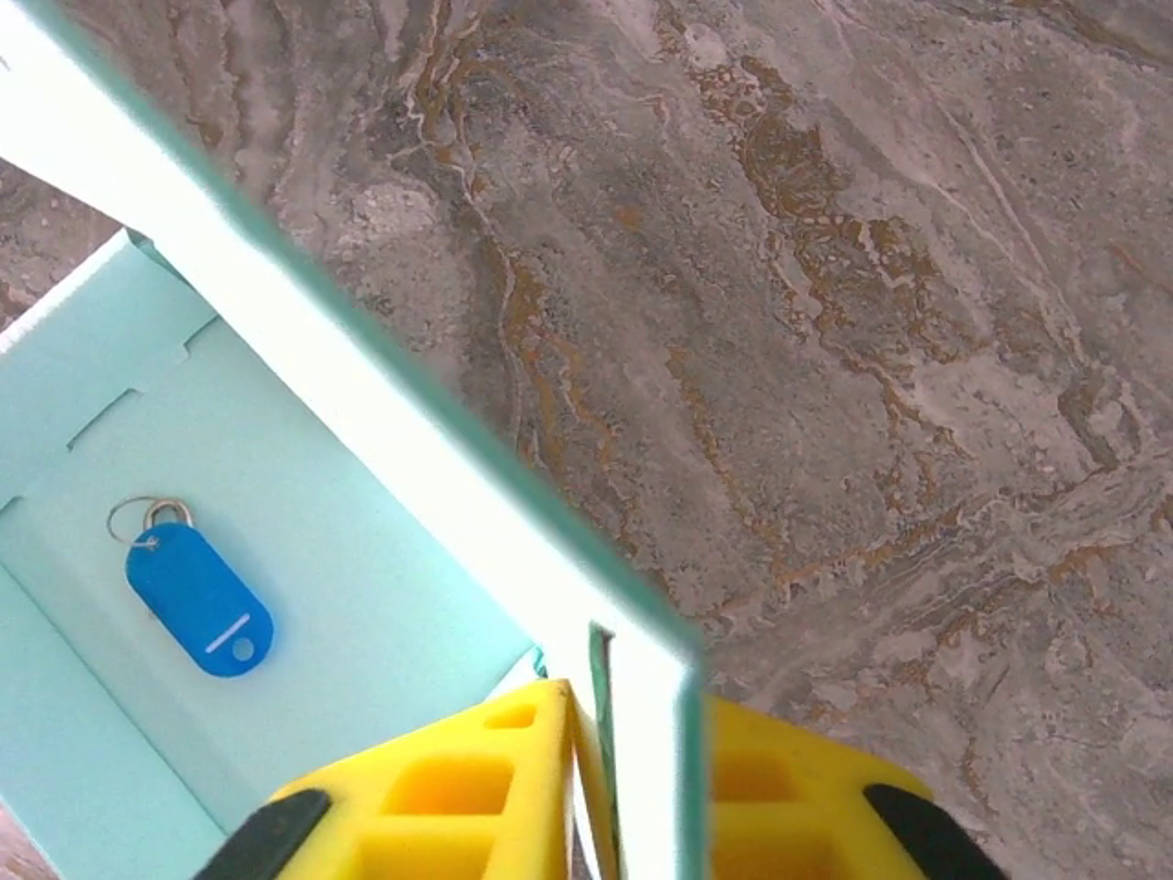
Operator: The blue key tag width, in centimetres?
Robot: 2.3 centimetres
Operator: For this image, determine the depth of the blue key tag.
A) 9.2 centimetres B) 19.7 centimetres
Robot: B)
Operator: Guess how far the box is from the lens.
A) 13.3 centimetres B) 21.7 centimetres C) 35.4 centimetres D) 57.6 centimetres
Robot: B)
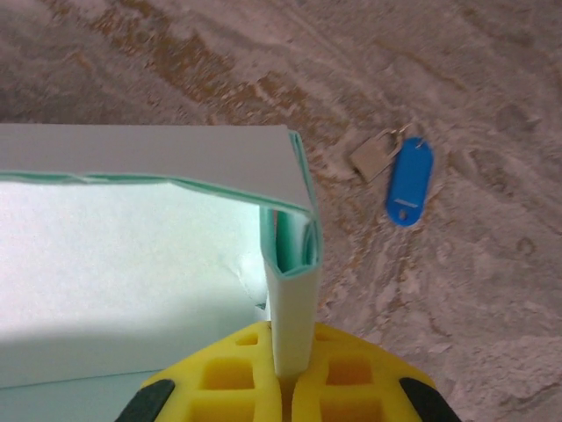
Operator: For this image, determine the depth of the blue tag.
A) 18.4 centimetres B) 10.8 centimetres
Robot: A)
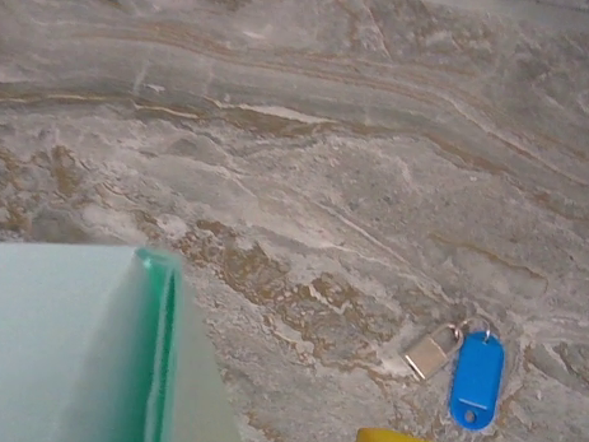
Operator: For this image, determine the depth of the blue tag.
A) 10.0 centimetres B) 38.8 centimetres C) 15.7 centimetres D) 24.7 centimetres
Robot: D)
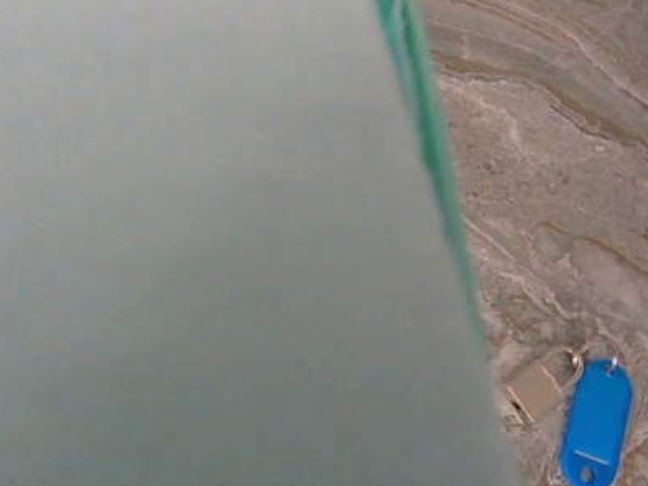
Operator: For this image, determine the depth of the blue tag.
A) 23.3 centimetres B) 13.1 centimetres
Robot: A)
